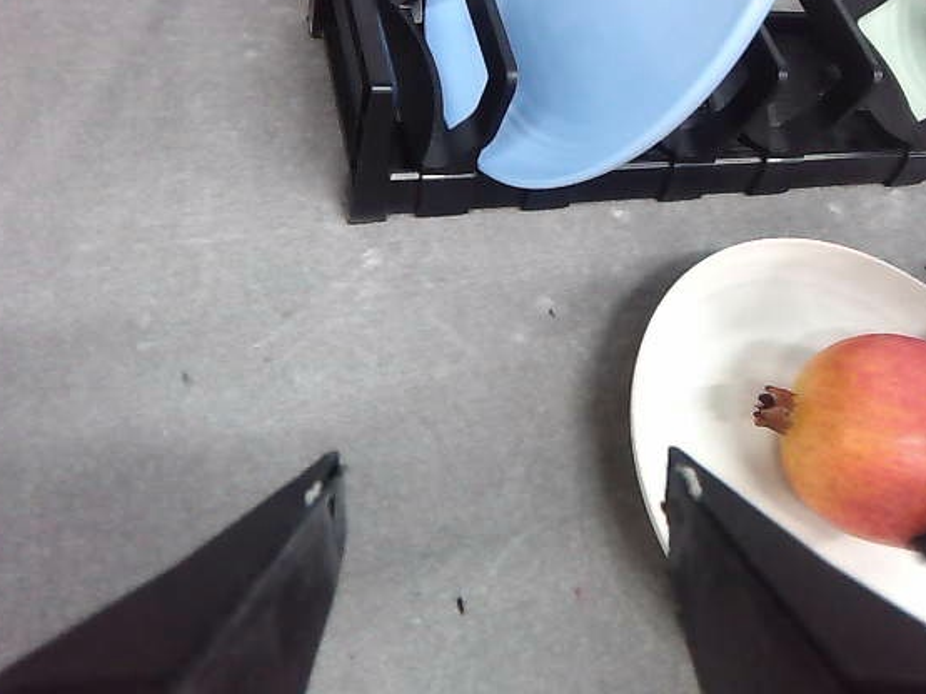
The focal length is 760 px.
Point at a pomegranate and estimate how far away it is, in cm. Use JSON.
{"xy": [901, 436], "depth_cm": 25.4}
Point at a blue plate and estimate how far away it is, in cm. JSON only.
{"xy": [618, 27], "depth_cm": 30.8}
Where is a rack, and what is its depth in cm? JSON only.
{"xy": [384, 144], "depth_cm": 28.8}
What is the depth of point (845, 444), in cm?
26.7
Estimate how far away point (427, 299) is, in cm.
31.7
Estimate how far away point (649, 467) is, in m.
0.282
